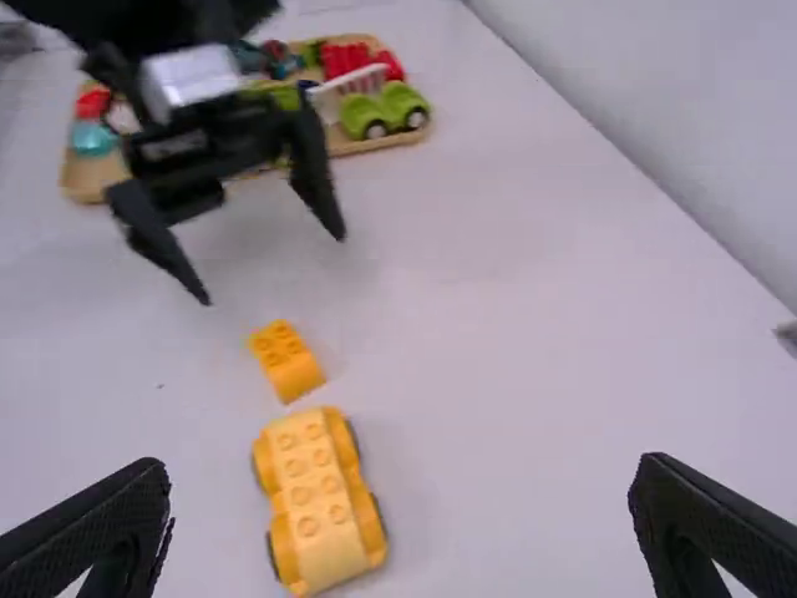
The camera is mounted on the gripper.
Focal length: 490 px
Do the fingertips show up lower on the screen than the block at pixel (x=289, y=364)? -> Yes.
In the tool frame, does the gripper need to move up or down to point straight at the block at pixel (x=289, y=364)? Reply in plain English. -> It's down.
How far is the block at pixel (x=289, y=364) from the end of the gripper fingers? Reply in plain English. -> I estimate 24.3 cm.
